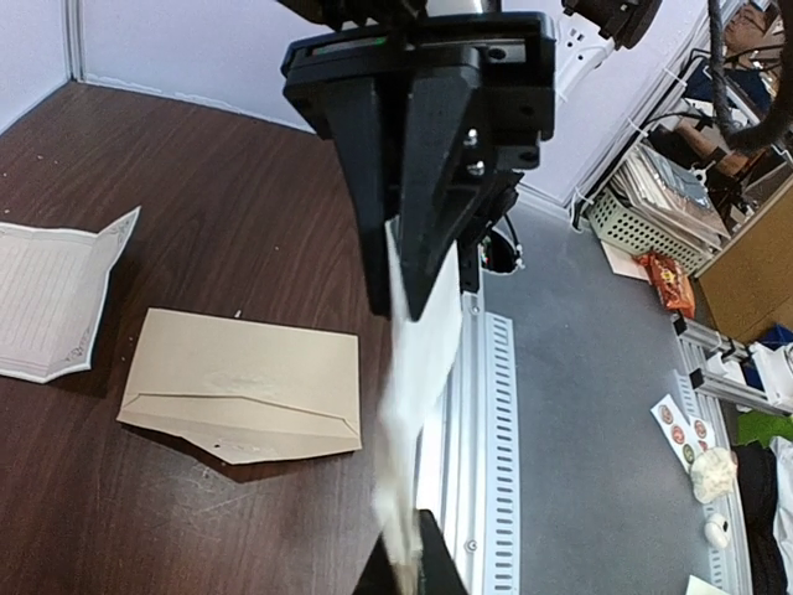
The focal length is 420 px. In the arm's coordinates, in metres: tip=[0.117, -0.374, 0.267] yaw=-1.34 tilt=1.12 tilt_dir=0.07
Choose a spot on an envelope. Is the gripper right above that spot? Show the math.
Envelope: pixel (252, 391)
Where the gripper would land: (308, 566)
Offset right in the image ≈ -0.068 m
Offset up in the image ≈ 0.147 m
Image right, in the arm's axes = (cos(yaw), sin(yaw)) = (cos(-1.34), sin(-1.34)) = (0.229, -0.973)
Image up, in the arm's axes = (-sin(yaw), cos(yaw)) = (0.973, 0.229)
Move = offset right · image right + offset up · image up = -0.068 · (0.229, -0.973) + 0.147 · (0.973, 0.229) = (0.127, 0.100) m
New position = tip + move = (0.117, -0.374) + (0.127, 0.100) = (0.244, -0.274) m
Distance to move = √(0.127² + 0.100²) = 0.162 m
Lined up (within 0.02 m)? 0.162 ≥ 0.02, so no
